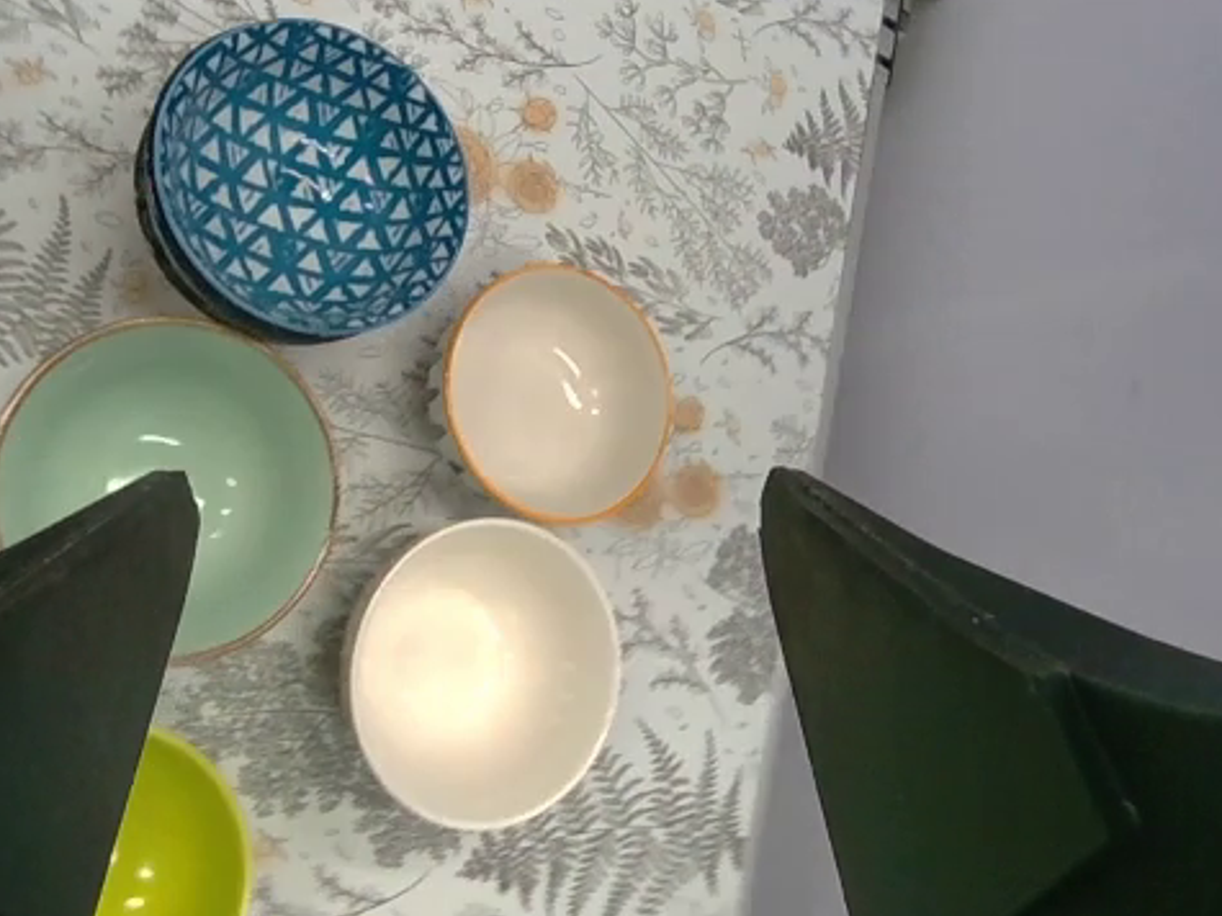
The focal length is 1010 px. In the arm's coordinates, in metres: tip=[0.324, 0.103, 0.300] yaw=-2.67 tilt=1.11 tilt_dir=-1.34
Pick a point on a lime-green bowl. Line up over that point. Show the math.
Lime-green bowl: pixel (171, 906)
Going straight down, the gripper lands at: (170, 528)
Error right in the picture: about 0.004 m
Error up in the picture: about -0.136 m
Picture right, in the arm's axes = (cos(yaw), sin(yaw)) = (cos(-2.67), sin(-2.67)) = (-0.891, -0.454)
Picture up, in the arm's axes = (-sin(yaw), cos(yaw)) = (0.454, -0.891)
Move = error right * picture right + error up * picture up = 0.004 * (-0.891, -0.454) + (-0.136) * (0.454, -0.891) = (-0.065, 0.119) m
New position = tip + move = (0.324, 0.103) + (-0.065, 0.119) = (0.259, 0.222) m
Distance to move = sqrt((-0.065)^2 + 0.119^2) = 0.136 m
Lined up before the move (within 0.02 m)? 0.136 >= 0.02, so no
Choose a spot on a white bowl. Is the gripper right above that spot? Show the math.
White bowl: pixel (554, 389)
Going straight down, the gripper lands at: (170, 528)
Error right in the picture: about 0.177 m
Error up in the picture: about 0.069 m
Picture right, in the arm's axes = (cos(yaw), sin(yaw)) = (cos(-2.67), sin(-2.67)) = (-0.891, -0.454)
Picture up, in the arm's axes = (-sin(yaw), cos(yaw)) = (0.454, -0.891)
Move = error right * picture right + error up * picture up = 0.177 * (-0.891, -0.454) + 0.069 * (0.454, -0.891) = (-0.126, -0.142) m
New position = tip + move = (0.324, 0.103) + (-0.126, -0.142) = (0.198, -0.039) m
Distance to move = sqrt((-0.126)^2 + (-0.142)^2) = 0.190 m
Lined up (within 0.02 m)? 0.190 >= 0.02, so no
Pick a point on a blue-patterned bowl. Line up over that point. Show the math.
Blue-patterned bowl: pixel (310, 165)
Going straight down, the gripper lands at: (170, 528)
Error right in the picture: about 0.039 m
Error up in the picture: about 0.145 m
Picture right, in the arm's axes = (cos(yaw), sin(yaw)) = (cos(-2.67), sin(-2.67)) = (-0.891, -0.454)
Picture up, in the arm's axes = (-sin(yaw), cos(yaw)) = (0.454, -0.891)
Move = error right * picture right + error up * picture up = 0.039 * (-0.891, -0.454) + 0.145 * (0.454, -0.891) = (0.031, -0.147) m
New position = tip + move = (0.324, 0.103) + (0.031, -0.147) = (0.355, -0.044) m
Distance to move = sqrt(0.031^2 + (-0.147)^2) = 0.150 m
Lined up before the move (within 0.02 m)? 0.150 >= 0.02, so no
